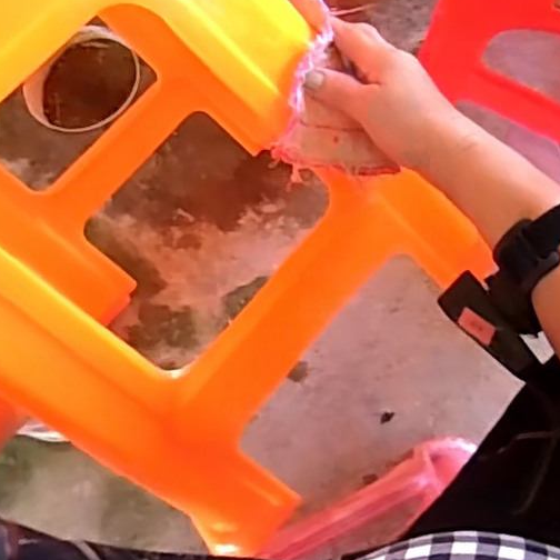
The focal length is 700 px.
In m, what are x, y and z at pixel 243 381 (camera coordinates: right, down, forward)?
(-0.022, 0.071, 0.539)

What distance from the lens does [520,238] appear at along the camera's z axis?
0.38 metres

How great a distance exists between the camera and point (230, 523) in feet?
2.04

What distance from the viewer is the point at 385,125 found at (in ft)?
1.43

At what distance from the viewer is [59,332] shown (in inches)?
18.33

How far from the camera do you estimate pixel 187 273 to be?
0.90 m

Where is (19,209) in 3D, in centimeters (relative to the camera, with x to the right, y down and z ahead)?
(-25.5, -7.8, 74.5)

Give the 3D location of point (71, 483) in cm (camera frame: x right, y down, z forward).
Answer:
(-22.6, 22.2, 87.0)

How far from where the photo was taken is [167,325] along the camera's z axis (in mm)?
898

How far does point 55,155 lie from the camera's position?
93.3cm

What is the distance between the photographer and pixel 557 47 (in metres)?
0.85

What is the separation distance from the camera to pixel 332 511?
736mm
